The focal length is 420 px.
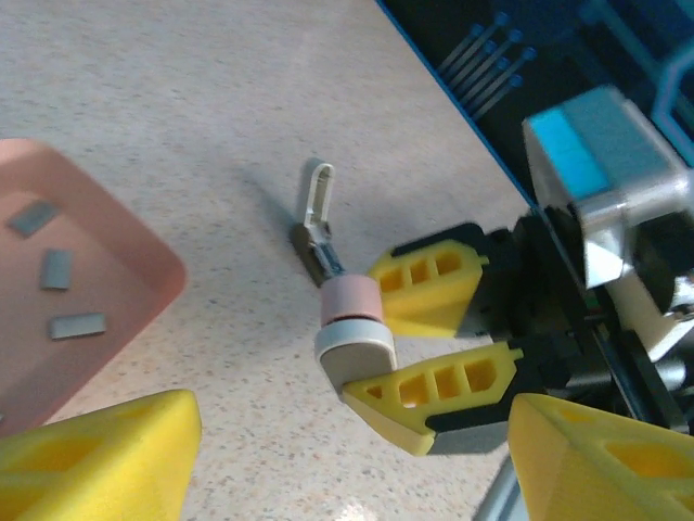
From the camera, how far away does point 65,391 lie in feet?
0.744

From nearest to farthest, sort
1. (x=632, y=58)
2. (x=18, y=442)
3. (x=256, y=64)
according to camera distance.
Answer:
(x=18, y=442) → (x=256, y=64) → (x=632, y=58)

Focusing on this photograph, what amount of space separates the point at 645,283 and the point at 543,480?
2.44 inches

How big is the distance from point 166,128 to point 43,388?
0.729ft

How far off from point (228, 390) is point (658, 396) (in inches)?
9.26

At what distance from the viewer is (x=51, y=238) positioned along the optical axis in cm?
26.0

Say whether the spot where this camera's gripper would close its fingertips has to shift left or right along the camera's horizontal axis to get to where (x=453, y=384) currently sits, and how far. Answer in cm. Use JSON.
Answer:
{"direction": "right", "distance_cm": 3.6}

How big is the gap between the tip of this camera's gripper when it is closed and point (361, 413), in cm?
7.1

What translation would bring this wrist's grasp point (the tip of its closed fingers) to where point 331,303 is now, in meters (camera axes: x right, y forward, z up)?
(-0.007, 0.052, 0.019)

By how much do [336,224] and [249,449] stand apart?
221mm

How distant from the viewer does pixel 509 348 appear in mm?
142

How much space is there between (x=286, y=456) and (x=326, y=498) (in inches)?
1.56

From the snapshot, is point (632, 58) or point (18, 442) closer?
point (18, 442)

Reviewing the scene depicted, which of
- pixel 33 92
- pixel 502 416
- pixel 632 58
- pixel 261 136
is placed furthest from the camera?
pixel 632 58

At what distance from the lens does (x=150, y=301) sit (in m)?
0.276

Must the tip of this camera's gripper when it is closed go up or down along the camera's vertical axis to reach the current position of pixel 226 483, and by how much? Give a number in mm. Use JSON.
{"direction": "down", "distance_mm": 100}

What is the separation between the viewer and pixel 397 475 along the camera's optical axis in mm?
319

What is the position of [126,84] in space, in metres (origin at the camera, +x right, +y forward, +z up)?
(-0.186, 0.353, 0.148)

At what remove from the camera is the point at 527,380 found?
135mm

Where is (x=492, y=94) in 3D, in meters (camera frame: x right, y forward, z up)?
(0.254, 0.731, 0.287)

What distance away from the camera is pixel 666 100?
58.7 centimetres

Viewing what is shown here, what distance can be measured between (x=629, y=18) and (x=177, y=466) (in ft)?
2.498

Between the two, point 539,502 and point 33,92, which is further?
point 33,92

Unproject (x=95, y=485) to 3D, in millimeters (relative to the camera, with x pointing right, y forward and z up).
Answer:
(-35, 58, -31)

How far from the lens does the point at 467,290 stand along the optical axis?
169mm

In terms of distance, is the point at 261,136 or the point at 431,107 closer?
the point at 261,136

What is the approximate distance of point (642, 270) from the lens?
0.107 meters
